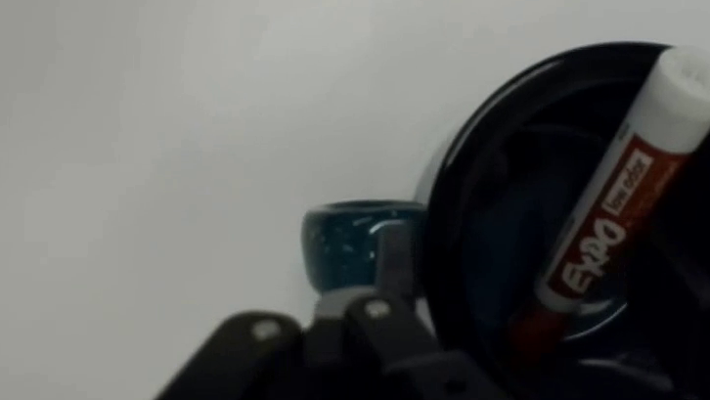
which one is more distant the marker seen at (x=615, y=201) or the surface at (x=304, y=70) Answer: surface at (x=304, y=70)
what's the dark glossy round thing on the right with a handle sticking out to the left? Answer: It's a mug.
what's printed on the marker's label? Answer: It says EXPO in large letters, with "low odor" in a small box.
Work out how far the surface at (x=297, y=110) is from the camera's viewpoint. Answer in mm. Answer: 259
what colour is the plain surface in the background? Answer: white / light grey
